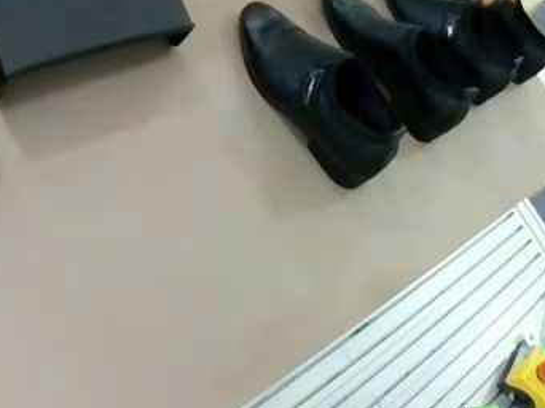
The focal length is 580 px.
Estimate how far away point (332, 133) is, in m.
0.61
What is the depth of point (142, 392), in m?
0.49
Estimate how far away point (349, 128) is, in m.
0.61
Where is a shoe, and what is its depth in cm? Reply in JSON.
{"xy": [311, 80], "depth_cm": 60.6}
